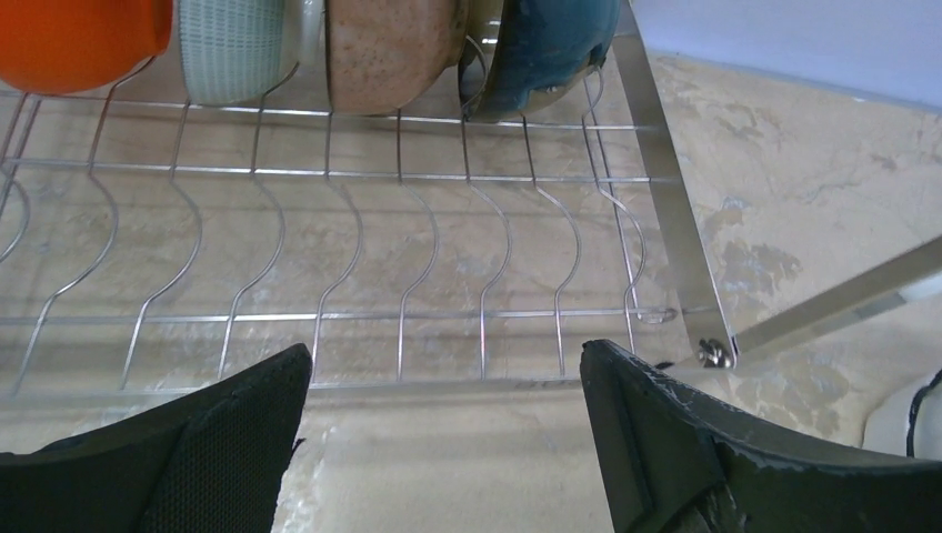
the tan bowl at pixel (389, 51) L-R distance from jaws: 3 cm left.
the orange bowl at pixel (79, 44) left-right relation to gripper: Left.
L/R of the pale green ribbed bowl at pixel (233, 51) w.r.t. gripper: Left.
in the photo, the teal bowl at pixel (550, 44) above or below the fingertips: Above.
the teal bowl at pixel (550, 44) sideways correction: 4 cm right.
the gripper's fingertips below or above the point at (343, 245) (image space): Below.
